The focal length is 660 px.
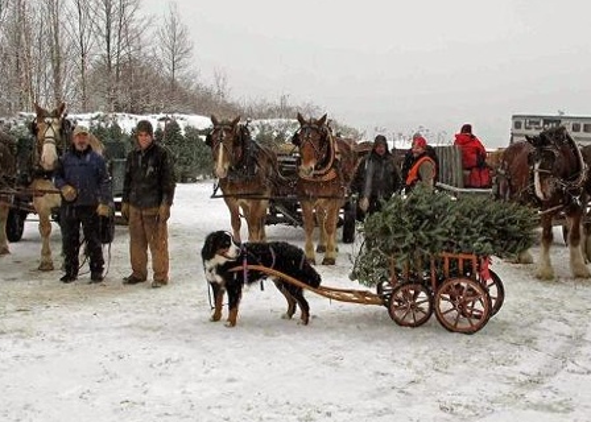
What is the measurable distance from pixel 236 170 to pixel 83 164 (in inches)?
81.7

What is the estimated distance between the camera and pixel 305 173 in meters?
9.55

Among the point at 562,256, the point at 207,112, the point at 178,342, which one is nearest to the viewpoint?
the point at 178,342

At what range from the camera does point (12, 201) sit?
9885 mm

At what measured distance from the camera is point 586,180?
350 inches

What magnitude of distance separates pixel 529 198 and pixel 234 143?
14.3ft

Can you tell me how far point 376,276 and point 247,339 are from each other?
139cm

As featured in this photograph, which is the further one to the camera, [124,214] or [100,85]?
[100,85]

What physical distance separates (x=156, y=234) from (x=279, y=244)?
96.2 inches

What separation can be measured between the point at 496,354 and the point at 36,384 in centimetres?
367

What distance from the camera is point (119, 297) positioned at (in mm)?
7659

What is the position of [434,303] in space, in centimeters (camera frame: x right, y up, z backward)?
(131, -87, -615)

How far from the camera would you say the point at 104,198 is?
8.54 m

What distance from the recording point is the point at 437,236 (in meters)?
6.01

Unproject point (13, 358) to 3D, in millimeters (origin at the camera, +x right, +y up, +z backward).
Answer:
(-2266, -1181, -5448)

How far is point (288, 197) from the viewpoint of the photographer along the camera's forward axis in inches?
381

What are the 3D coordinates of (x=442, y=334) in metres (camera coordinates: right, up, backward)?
(1.38, -1.15, -6.13)

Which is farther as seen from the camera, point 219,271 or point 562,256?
point 562,256

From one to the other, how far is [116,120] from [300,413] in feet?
65.3

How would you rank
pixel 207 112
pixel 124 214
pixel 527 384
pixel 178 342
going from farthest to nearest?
pixel 207 112 > pixel 124 214 > pixel 178 342 > pixel 527 384

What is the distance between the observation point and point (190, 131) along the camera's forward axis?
78.2ft

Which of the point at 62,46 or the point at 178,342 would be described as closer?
the point at 178,342

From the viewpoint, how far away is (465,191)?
11.3 m
